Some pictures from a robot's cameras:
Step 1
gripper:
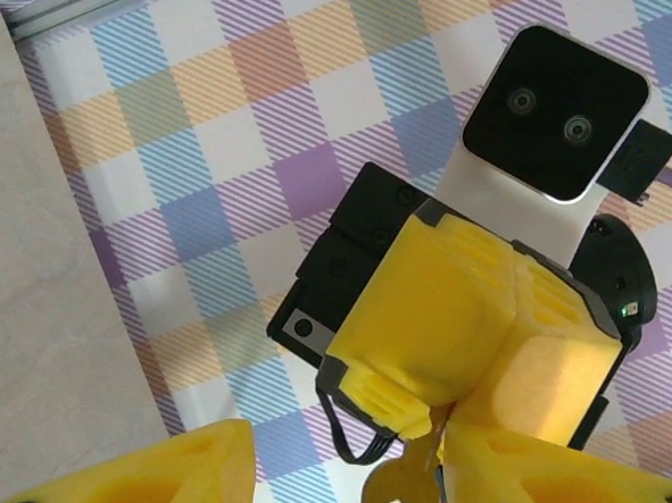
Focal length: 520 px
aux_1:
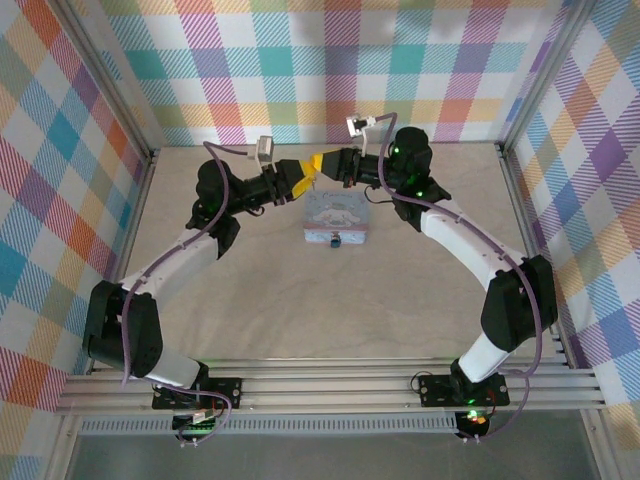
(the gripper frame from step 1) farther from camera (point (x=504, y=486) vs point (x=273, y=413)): point (x=273, y=413)
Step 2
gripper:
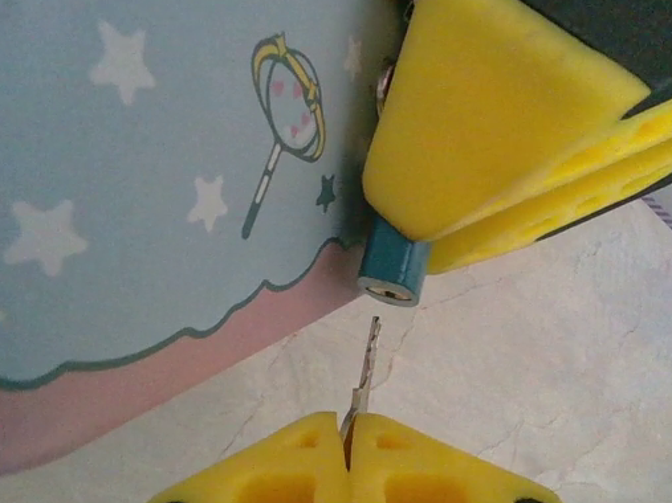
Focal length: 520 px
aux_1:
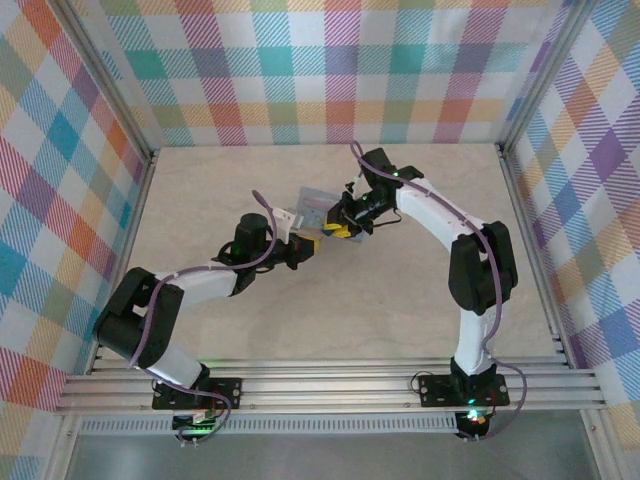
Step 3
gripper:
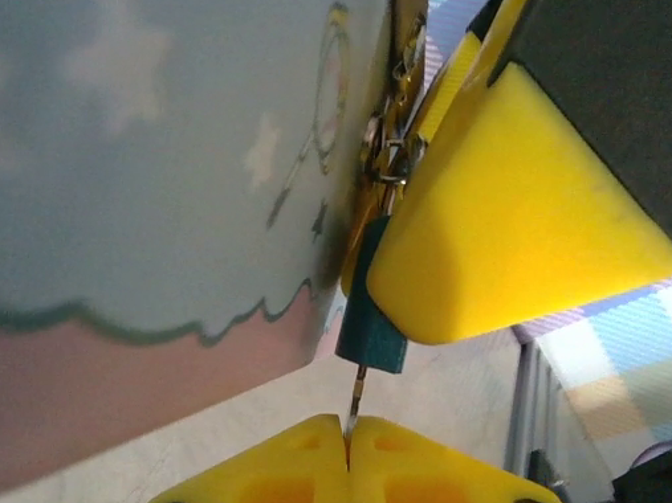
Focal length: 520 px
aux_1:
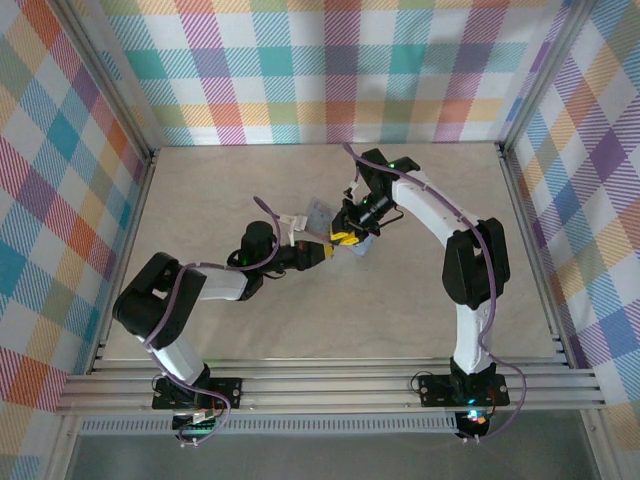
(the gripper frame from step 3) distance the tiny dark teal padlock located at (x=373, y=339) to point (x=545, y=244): 0.03 m
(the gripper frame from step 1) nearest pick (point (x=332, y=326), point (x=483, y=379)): point (x=483, y=379)
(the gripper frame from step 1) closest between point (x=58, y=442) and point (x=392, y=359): point (x=392, y=359)
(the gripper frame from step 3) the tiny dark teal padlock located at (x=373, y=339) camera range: 0.09 m
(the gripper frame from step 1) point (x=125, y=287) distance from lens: 0.76 m
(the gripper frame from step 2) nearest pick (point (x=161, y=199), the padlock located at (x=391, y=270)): point (x=161, y=199)
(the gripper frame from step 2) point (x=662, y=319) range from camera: 0.44 m
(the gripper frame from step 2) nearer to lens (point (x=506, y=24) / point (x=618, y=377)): point (x=506, y=24)
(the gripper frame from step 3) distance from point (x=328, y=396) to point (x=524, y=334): 0.49 m
